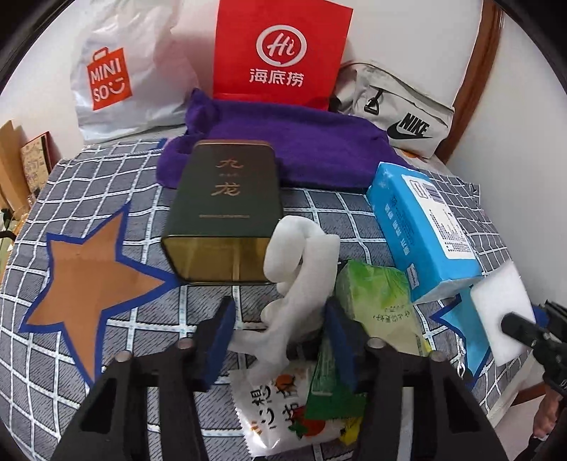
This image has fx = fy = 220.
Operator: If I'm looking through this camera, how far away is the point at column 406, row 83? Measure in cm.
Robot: 30.9 cm
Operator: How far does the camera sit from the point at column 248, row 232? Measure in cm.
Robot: 12.3 cm
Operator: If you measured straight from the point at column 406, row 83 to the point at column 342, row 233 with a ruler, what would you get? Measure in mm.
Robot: 406 mm
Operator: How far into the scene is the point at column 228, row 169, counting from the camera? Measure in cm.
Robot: 15.5 cm
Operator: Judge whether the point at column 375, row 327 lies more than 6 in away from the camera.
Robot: no
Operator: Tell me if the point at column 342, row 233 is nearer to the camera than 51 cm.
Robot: yes
